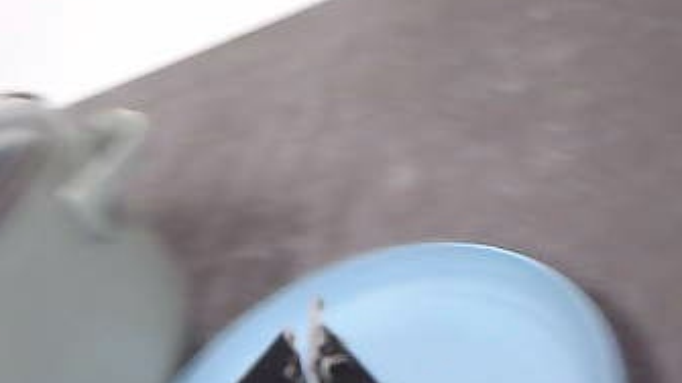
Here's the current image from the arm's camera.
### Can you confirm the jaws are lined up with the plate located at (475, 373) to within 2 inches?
No.

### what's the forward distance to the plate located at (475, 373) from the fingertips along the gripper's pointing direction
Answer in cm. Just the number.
18.7

